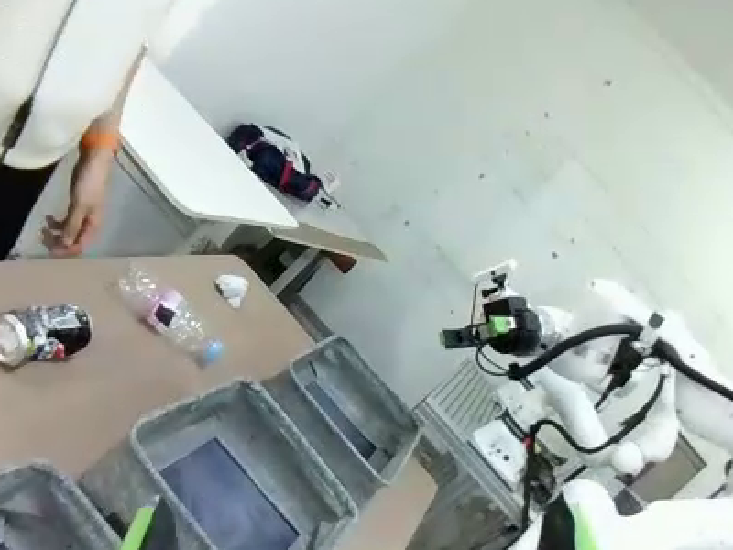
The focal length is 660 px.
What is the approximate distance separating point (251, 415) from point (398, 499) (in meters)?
0.364

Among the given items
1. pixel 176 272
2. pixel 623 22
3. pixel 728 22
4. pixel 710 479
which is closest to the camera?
pixel 176 272

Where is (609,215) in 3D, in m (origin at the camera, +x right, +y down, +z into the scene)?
(1.364, -0.353, 3.572)

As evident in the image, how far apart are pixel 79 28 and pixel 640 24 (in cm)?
361.8

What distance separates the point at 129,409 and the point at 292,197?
2.142m

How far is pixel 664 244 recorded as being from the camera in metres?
3.474

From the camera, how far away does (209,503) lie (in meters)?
0.667

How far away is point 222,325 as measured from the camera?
102.7 centimetres

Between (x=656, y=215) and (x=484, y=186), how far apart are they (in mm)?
1001

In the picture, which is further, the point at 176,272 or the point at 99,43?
the point at 176,272

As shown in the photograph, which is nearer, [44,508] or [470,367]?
[44,508]

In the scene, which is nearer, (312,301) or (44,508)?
(44,508)

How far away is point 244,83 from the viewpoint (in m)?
2.750

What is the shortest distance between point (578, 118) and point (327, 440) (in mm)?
3249

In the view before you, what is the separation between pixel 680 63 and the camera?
3429mm

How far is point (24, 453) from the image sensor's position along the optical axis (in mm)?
527

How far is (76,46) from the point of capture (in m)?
0.671

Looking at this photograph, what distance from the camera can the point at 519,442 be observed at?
209.4 centimetres

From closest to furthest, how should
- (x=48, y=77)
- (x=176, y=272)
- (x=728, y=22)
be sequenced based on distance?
(x=48, y=77) → (x=176, y=272) → (x=728, y=22)

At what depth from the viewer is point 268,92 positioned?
2.945 m

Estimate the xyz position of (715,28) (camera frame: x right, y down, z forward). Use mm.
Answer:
(1712, -1240, 2810)

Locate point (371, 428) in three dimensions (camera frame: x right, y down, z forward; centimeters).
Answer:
(0.9, 26.1, 111.8)

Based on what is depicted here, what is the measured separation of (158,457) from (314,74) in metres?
2.723
